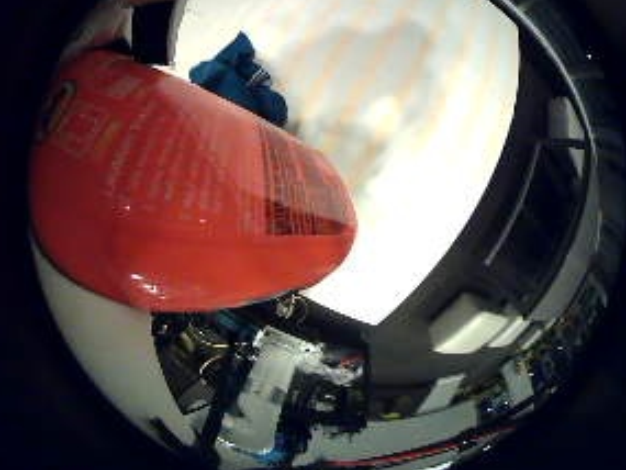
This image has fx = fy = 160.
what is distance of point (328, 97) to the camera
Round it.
approximately 21 cm

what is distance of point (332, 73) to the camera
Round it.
approximately 19 cm

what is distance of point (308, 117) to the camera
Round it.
approximately 23 cm

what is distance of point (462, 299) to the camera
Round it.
approximately 93 cm

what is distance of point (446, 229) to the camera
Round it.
approximately 25 cm

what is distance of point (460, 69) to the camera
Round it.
approximately 12 cm

